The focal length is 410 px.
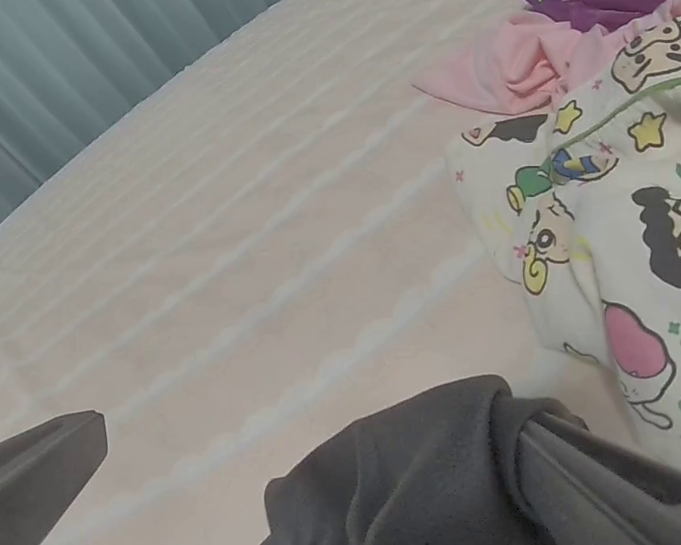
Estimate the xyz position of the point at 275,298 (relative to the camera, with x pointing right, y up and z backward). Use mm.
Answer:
(-46, -19, -296)

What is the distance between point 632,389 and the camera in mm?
137

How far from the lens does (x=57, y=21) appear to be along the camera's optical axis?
2.998 ft

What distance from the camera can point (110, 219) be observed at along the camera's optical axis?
521 millimetres

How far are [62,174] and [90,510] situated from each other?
2.952 ft

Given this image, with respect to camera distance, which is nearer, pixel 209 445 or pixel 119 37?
pixel 209 445

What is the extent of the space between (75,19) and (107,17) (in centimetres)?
10.1

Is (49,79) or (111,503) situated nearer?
(111,503)

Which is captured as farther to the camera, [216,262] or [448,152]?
[216,262]

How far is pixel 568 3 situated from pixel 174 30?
1.227 m

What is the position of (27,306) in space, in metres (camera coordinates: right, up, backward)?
(-0.435, -0.062, -0.486)

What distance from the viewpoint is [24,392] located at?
0.362 metres

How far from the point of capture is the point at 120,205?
0.539 metres

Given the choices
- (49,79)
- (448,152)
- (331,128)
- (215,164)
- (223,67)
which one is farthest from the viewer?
(49,79)

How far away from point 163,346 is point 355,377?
171 mm

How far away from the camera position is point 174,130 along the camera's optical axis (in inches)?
24.92

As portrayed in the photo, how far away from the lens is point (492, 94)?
301 millimetres

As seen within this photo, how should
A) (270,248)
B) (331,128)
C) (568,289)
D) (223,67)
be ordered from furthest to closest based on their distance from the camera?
(223,67) > (331,128) > (270,248) > (568,289)

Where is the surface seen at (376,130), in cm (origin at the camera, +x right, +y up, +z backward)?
(3.5, 12.8, -36.4)

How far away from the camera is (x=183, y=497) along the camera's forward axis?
0.228 meters

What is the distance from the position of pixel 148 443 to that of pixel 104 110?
1258 millimetres

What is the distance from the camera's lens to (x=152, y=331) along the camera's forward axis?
0.334 metres

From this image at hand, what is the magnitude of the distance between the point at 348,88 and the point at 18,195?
1323 mm
